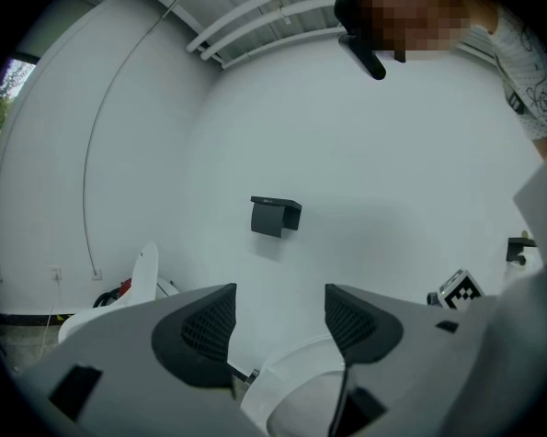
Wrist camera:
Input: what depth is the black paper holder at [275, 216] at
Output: About 0.469 m from the camera.
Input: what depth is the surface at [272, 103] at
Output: About 0.682 m from the camera.
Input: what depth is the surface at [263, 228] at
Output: About 0.494 m from the camera.
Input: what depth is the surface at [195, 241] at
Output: About 0.834 m from the camera.
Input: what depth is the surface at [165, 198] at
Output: About 1.032 m from the camera.
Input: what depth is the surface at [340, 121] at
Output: About 0.490 m from the camera.
